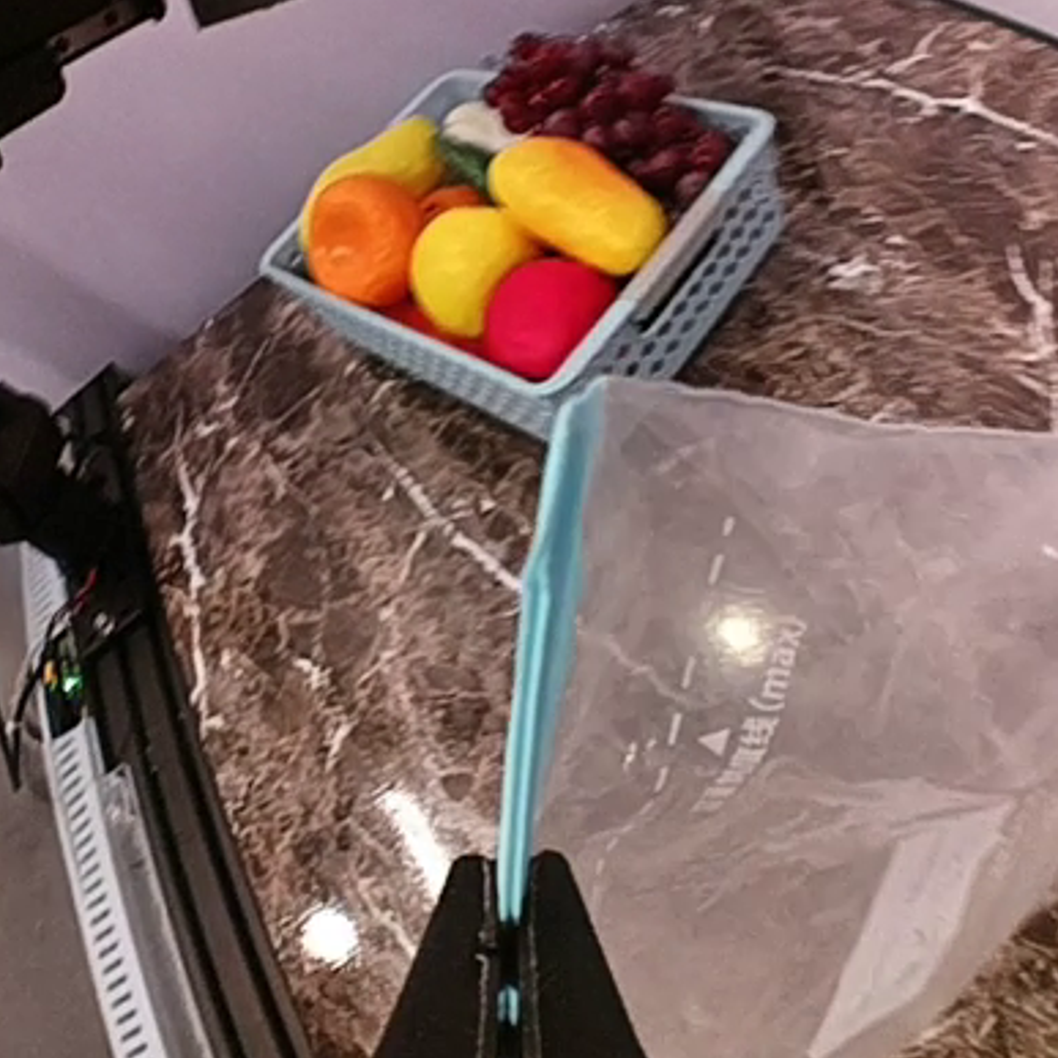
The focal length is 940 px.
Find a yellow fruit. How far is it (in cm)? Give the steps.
Pixel: (463, 252)
Opposite edges: (428, 317), (501, 211)
Span in the image = sqrt((501 - 428)**2 + (317 - 211)**2) = 129 px
Physical span ~ 7.2 cm
Depth = focal length * physical span / span in the image = 940 * 7.2 / 129 = 52.5 cm
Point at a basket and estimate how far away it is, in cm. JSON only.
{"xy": [701, 266], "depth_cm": 48.1}
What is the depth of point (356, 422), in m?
0.61
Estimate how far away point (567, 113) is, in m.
0.52
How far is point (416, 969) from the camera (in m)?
0.07
